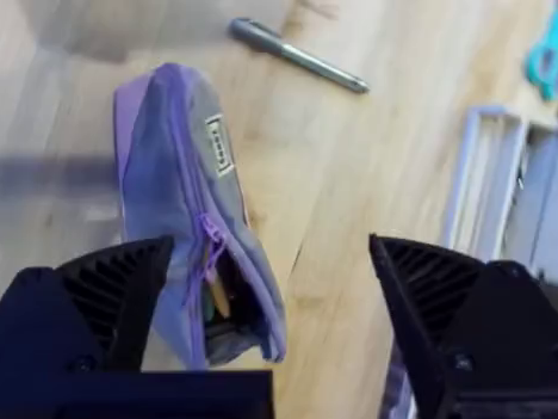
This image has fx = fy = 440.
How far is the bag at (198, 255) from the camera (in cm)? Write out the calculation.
True size ≈ 21.8 cm
Endpoints: (142, 76), (232, 360)
Apparent size = √((232 − 142)² + (360 − 76)²) = 298 px
Distance from the camera = focal length × true size ÷ apparent size = 440 × 21.8 ÷ 298 = 32.2 cm
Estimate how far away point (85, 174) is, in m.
0.312
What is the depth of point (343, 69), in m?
0.400
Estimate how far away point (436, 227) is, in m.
0.493
